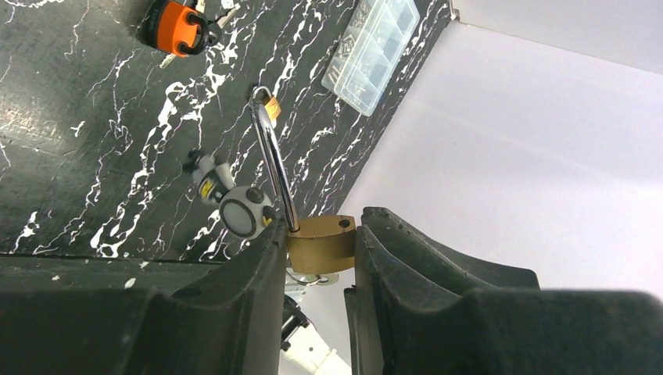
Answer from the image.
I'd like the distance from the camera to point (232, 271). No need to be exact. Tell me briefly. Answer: Maybe 9 centimetres.
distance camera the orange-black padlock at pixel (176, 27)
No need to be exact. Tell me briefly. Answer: The camera is 29 centimetres from the orange-black padlock at pixel (176, 27).
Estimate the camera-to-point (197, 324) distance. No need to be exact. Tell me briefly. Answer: 5 centimetres, roughly.
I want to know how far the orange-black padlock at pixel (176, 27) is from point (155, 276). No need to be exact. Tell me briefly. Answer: About 33 centimetres, straight-line.
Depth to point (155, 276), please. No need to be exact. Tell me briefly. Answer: Somewhere near 46 centimetres.
